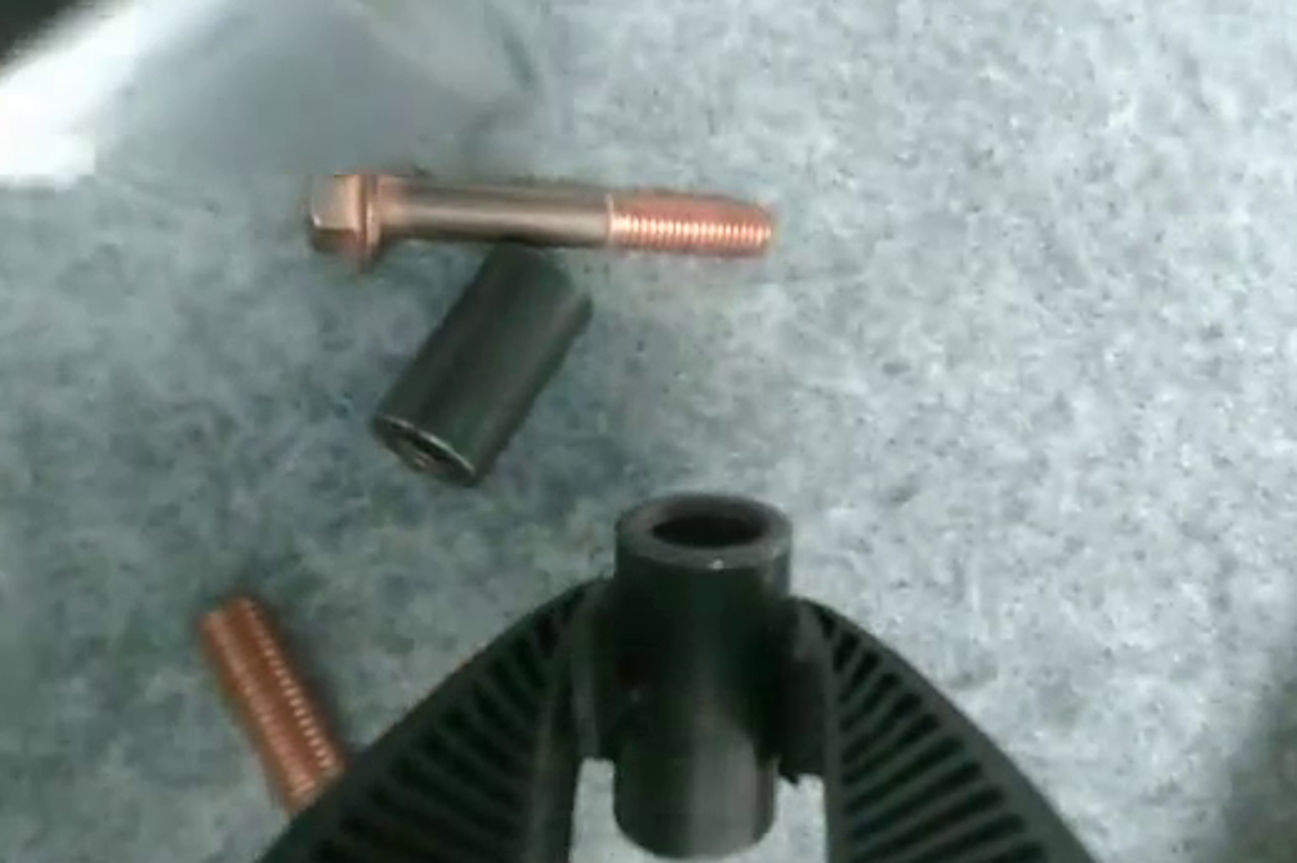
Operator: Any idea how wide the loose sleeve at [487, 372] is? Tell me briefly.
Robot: I'd put it at 0.018 m.
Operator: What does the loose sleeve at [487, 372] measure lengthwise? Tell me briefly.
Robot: It's 0.038 m long.
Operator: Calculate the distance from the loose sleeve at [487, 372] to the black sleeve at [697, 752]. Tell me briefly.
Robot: ~0.069 m
